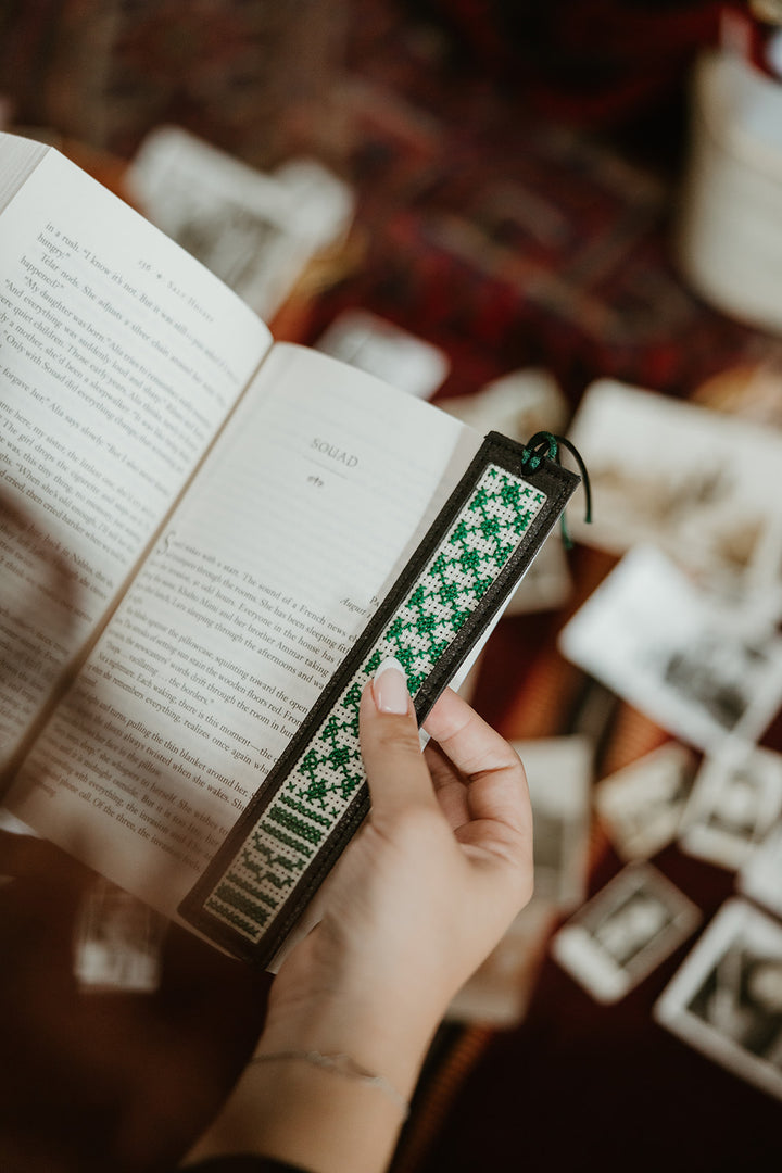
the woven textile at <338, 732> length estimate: 16.4 cm
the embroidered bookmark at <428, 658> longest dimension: 18.6 cm
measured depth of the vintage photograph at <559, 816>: 43.2 cm
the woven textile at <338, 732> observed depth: 27.6 cm
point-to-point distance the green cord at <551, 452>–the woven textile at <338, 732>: 10.9 cm
